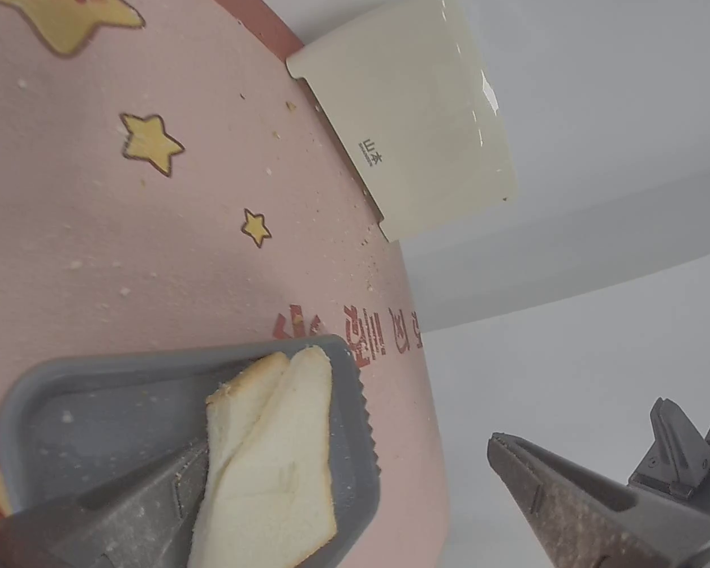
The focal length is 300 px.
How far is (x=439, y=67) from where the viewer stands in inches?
9.29

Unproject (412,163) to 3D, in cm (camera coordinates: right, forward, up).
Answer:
(6.3, 30.7, 13.2)

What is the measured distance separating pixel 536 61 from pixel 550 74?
4.5 cm

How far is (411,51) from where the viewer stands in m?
0.23

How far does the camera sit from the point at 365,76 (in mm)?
253

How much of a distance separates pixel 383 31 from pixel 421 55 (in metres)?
0.04

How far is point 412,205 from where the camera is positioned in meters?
0.34

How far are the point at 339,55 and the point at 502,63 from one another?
0.29m

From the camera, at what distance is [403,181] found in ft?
1.06

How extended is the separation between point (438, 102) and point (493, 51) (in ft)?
0.67

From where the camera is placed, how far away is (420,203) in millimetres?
340

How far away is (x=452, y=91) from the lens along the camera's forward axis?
24.8 cm

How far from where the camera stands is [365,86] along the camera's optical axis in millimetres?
259

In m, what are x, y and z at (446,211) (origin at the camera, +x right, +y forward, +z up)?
(0.110, 0.342, 0.087)

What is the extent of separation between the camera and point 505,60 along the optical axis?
346mm

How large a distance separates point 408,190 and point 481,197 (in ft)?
0.28

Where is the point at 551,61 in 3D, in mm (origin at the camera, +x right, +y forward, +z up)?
(305, 340, 346)
